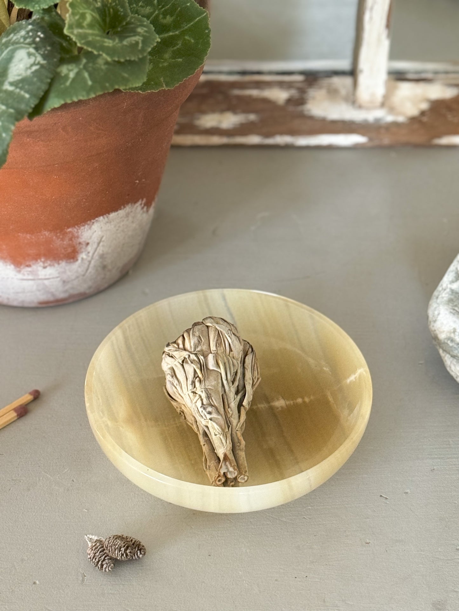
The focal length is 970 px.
(1) Looking at this photo, what's the depth of the dried sage bundle at x=213, y=393? A rough figure will do. Answer in a sentence.
Solution: The dried sage bundle at x=213, y=393 sits about 344 millimetres away.
(2) Estimate the distance from the camera to the cream colored bowl at x=278, y=413. A rough figure will do. Tell me briefly.
Solution: Roughly 366 millimetres from the viewpoint.
(3) Does point x=413, y=240 or point x=49, y=262 sit farther from the camera? Answer in a sentence.
Solution: Point x=413, y=240, it's more distant.
(4) Is the small pine cone at x=124, y=547 more remote from the camera than point x=308, y=273? Yes or no?
Solution: no
(5) Please give distance of the dried sage bundle at x=213, y=393 from the small pine cone at x=124, y=547. A rough figure will do. Tell me briefly.
Solution: ~62 millimetres
(6) How far into the scene is point x=61, y=80, counting from the camera? A rough figure will do. Tell me briefly.
Solution: 323 millimetres.
